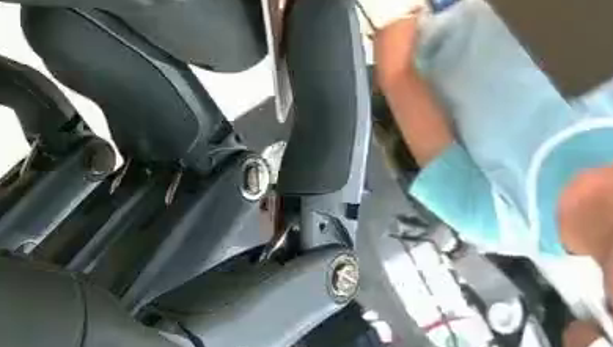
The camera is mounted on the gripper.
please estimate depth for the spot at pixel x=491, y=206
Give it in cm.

95.8 cm

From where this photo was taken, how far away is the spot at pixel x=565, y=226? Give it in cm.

92.2 cm

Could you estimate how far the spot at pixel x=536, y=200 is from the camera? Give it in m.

0.925 m

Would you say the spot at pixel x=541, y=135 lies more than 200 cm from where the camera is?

no

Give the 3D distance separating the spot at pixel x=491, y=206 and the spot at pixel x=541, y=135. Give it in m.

0.122 m

